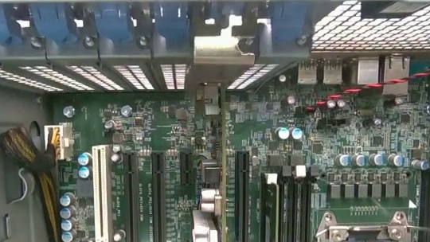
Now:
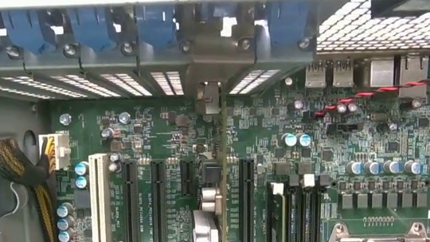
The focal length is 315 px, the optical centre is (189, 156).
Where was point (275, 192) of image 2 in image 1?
[269, 181]
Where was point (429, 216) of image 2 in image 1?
[410, 206]
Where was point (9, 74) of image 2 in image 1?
[29, 63]
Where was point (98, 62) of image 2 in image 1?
[115, 53]
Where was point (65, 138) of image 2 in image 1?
[69, 129]
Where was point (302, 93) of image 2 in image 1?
[295, 89]
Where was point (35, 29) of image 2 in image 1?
[61, 21]
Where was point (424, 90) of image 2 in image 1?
[405, 87]
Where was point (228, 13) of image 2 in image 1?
[234, 12]
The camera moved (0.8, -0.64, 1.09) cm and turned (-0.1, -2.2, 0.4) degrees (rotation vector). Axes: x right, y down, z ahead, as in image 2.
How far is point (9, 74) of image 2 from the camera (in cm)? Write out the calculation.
In image 1: (29, 63)
Lens distortion: small
Corrected for the turn = (29, 63) rotated by (0.1, 2.2, -0.4) degrees = (43, 65)
Shift in x = 43 - 9 = 34 px
Pixels from centre = 43 - 189 = -146 px
Depth = (focal length * move right - pixels from centre * move ahead) / shift = (315 * 0.8 - (-146) * 1.09) / 34 = (252 - (-159.14)) / 34 = 411.14 / 34 = 12.1 cm
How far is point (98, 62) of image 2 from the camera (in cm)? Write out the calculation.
In image 1: (115, 53)
Lens distortion: small
Corrected for the turn = (115, 53) rotated by (0.1, 2.2, -0.4) degrees = (127, 54)
Shift in x = 127 - 98 = 29 px
Pixels from centre = 127 - 189 = -62 px
Depth = (focal length * move right - pixels from centre * move ahead) / shift = (315 * 0.8 - (-62) * 1.09) / 29 = (252 - (-67.58)) / 29 = 319.58 / 29 = 11.0 cm
